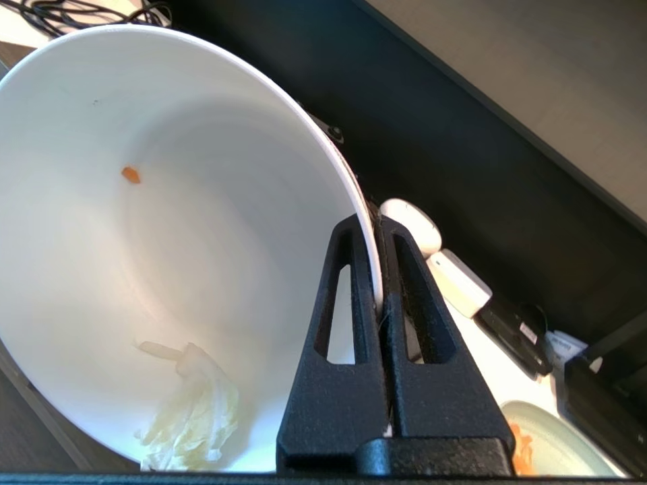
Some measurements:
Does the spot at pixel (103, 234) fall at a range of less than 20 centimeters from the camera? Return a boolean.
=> True
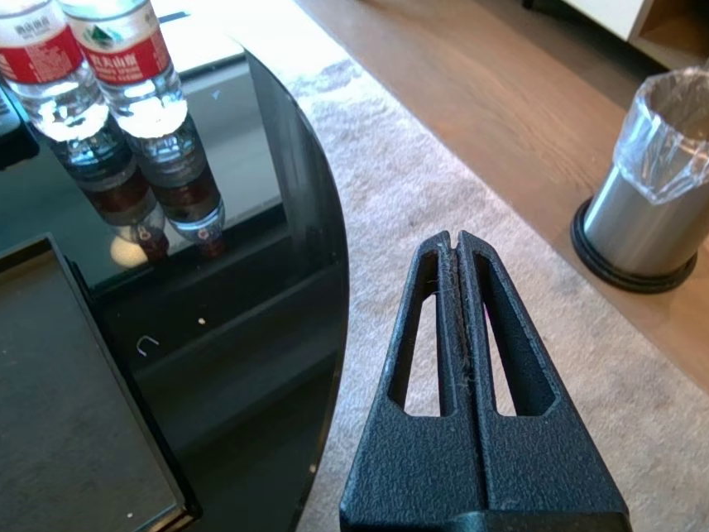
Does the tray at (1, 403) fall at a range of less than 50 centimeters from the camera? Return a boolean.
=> True
